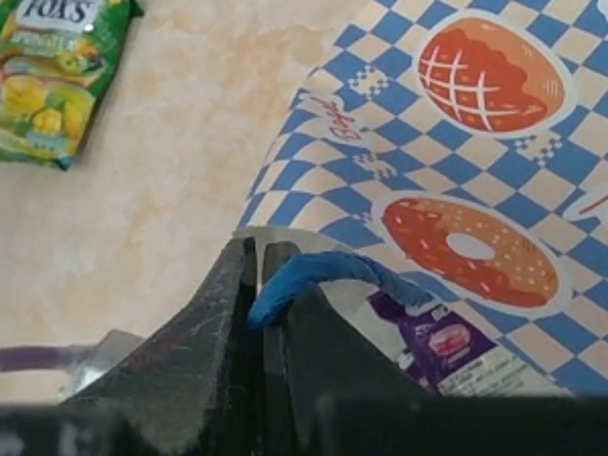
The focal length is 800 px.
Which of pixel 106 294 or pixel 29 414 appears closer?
pixel 29 414

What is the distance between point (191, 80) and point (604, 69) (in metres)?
0.366

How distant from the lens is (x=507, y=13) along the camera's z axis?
264 millimetres

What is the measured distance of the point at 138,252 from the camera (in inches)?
21.63

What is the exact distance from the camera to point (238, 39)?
0.552 m

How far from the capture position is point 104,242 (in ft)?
1.860

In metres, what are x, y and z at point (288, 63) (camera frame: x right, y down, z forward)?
(-0.010, -0.110, 0.525)

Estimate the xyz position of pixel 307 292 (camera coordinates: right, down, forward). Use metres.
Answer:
(0.000, 0.009, 0.112)

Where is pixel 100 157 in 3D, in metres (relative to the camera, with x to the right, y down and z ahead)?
(-0.152, -0.053, 0.589)

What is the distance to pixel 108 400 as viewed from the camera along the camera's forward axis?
0.248ft

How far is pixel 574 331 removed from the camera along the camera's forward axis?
0.639ft

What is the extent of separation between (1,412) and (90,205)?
56.7 centimetres

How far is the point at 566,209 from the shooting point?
23.1cm

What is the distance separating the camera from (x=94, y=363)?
0.948 ft

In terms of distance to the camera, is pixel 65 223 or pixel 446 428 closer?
pixel 446 428

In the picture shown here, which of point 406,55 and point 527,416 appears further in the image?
point 406,55

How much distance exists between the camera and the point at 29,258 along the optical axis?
23.61 inches

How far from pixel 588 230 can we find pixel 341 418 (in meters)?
0.205

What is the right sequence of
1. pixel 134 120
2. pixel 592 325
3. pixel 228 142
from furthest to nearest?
pixel 134 120 > pixel 228 142 > pixel 592 325

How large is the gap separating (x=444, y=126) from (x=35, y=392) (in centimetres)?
41.4

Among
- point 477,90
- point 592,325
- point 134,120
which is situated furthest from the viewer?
point 134,120

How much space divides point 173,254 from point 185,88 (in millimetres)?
122

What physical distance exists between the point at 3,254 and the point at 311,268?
0.545m
